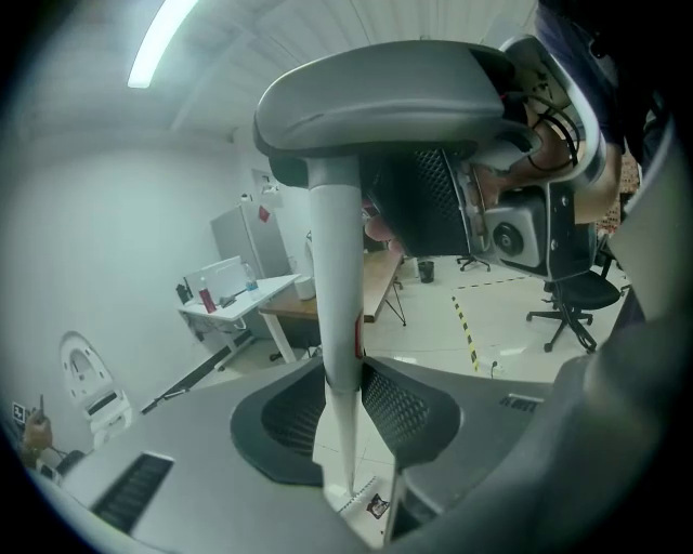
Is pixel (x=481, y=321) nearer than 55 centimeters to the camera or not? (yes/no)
no

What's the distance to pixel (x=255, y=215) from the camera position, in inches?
Roughly 58.3 inches from the viewpoint.

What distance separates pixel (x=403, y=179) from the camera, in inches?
Its depth is about 3.7 inches.

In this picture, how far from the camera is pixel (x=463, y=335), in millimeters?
The depth is 1100 millimeters.

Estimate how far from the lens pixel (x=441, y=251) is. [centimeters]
10.5 centimeters from the camera.

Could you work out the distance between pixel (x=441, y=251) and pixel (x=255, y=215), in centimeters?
Approximately 174.3 centimeters.

